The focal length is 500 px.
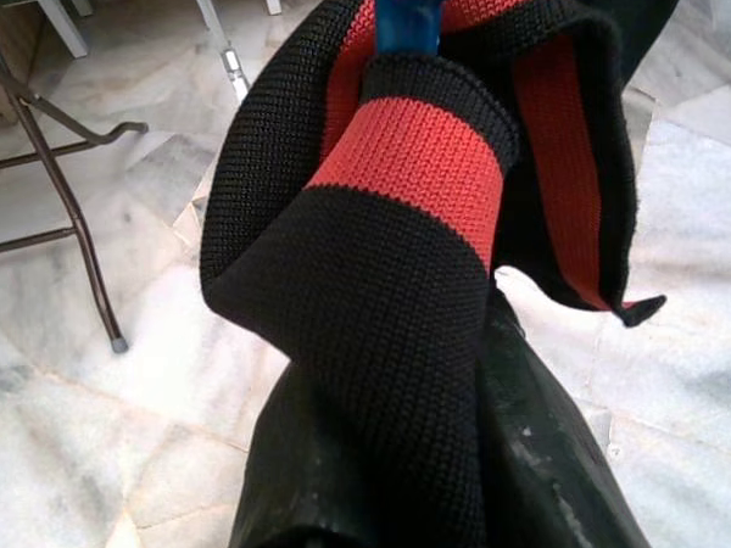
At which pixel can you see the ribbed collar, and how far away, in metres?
[413,160], 0.058 metres

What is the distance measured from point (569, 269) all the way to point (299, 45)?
0.057 meters

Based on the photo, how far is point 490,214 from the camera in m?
0.062

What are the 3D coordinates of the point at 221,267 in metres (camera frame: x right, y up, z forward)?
(-0.024, 0.001, 0.082)

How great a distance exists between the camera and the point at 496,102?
65 millimetres

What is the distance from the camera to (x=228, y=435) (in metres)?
0.787

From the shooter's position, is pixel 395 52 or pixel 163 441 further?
pixel 163 441

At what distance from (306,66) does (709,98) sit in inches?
52.59

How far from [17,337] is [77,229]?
258 mm

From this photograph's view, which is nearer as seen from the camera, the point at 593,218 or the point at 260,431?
the point at 260,431

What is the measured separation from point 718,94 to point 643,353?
0.695 meters

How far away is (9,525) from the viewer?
74.4 cm

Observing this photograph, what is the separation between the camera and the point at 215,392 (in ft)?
2.704

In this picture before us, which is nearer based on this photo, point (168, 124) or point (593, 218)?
point (593, 218)

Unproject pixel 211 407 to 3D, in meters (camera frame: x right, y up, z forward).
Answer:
(-0.254, -0.220, 0.813)

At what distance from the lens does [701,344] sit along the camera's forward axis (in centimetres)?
81.3

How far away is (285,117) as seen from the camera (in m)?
0.079

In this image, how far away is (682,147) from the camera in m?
1.033
